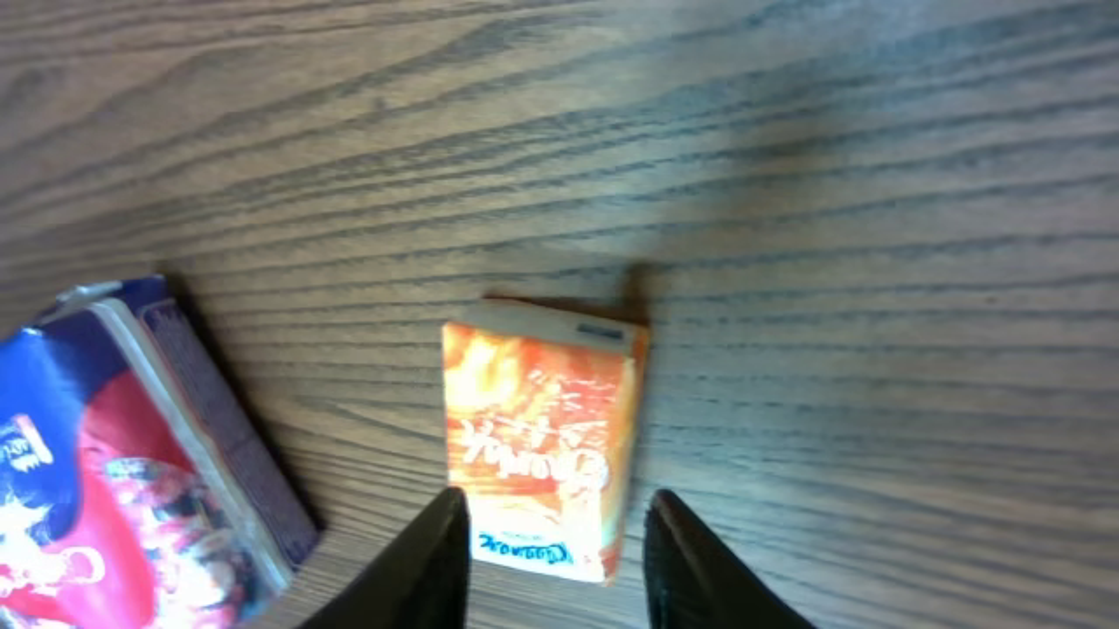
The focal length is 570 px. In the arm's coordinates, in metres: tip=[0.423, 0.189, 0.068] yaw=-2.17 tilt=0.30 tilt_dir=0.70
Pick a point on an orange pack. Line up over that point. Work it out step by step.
Orange pack: at (542, 364)
Going straight down, the gripper lands at: (601, 415)
Offset right in the image ≈ -0.014 m
Offset up in the image ≈ 0.011 m
Image right, in the arm's axes = (cos(yaw), sin(yaw)) = (cos(-2.17), sin(-2.17)) = (-0.564, -0.826)
Image up, in the arm's axes = (-sin(yaw), cos(yaw)) = (0.826, -0.564)
Move = offset right × image right + offset up × image up = -0.014 × (-0.564, -0.826) + 0.011 × (0.826, -0.564) = (0.017, 0.005) m
New position = tip + move = (0.423, 0.189) + (0.017, 0.005) = (0.440, 0.194) m
Length of the move = √(0.017² + 0.005²) = 0.018 m
Lined up before moving (within 0.02 m)? 0.018 < 0.02, so yes
